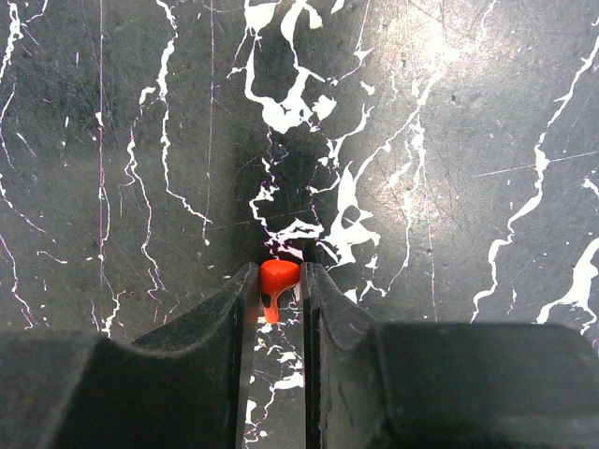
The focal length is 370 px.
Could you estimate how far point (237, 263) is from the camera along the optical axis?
0.500 feet

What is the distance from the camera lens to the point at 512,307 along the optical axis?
154mm

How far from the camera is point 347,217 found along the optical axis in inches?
5.54

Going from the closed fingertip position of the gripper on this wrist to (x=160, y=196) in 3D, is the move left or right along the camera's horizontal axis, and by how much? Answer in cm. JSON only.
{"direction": "left", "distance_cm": 4.6}

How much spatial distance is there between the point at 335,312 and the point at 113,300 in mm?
121

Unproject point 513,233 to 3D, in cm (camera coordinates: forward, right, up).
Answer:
(13.9, 8.1, -0.2)

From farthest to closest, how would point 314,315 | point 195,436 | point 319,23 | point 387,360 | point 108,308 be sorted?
point 108,308, point 319,23, point 314,315, point 195,436, point 387,360

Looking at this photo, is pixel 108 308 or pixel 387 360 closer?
pixel 387 360

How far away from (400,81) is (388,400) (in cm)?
10.9

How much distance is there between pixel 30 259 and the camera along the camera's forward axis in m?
0.158

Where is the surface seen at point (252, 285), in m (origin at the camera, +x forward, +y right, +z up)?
(0.116, -0.015, -0.018)

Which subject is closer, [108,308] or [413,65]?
[413,65]

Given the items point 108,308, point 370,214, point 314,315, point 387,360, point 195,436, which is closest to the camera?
point 387,360

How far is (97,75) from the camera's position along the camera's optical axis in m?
0.123

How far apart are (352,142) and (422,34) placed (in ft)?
0.128

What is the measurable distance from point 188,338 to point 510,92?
120 millimetres

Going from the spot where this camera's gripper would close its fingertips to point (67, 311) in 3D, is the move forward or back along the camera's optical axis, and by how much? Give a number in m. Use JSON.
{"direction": "forward", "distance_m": 0.021}

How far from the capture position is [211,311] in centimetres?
9.2

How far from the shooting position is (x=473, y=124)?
0.123 metres

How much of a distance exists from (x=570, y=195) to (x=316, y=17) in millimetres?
108

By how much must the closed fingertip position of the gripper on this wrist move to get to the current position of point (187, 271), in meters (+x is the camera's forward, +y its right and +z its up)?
(0.007, -0.040, -0.002)

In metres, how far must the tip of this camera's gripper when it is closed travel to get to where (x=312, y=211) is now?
0.028

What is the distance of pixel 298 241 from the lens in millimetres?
146

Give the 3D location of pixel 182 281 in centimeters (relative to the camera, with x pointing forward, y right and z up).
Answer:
(15.9, -5.1, -2.3)

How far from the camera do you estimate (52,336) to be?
0.109 ft

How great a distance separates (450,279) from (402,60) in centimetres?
8.7
